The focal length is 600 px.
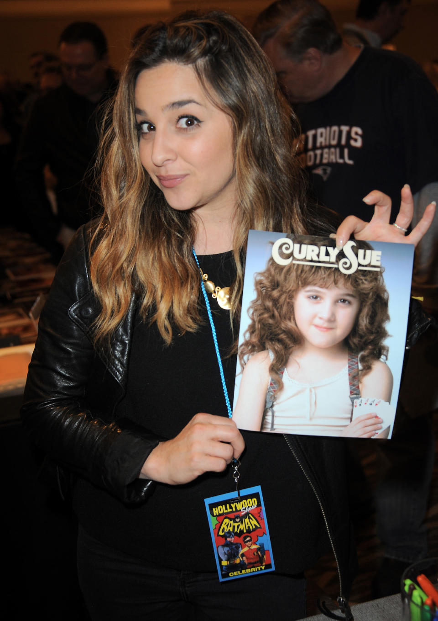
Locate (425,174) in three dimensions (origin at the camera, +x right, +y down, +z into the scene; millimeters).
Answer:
(705, -463, 2061)

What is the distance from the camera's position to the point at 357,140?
2.23 m

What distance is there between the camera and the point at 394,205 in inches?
86.3

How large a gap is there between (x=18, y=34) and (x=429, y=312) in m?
13.0

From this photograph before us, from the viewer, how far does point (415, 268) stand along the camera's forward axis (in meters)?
1.99

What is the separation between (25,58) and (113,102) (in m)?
13.3

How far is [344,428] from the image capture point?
1.00 meters

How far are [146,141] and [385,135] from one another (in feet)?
4.41

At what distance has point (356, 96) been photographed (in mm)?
2248

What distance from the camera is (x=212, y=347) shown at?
1125mm

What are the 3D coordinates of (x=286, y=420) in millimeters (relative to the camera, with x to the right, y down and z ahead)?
(111, 180, 993)

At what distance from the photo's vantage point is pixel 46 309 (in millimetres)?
1130

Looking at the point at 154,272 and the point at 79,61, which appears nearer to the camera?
the point at 154,272

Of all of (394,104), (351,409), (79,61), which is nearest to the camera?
(351,409)

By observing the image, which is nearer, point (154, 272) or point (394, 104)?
point (154, 272)

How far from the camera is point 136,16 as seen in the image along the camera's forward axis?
12555mm

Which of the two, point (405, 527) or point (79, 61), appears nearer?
point (405, 527)

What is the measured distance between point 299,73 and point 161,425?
1671mm

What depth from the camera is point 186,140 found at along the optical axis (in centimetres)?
104

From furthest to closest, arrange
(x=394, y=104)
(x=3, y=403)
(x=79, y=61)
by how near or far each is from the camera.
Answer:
(x=79, y=61), (x=394, y=104), (x=3, y=403)

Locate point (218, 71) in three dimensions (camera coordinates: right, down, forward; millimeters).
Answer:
(-1, -420, 1061)

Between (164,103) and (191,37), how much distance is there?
133 millimetres

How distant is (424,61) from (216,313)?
14.3 metres
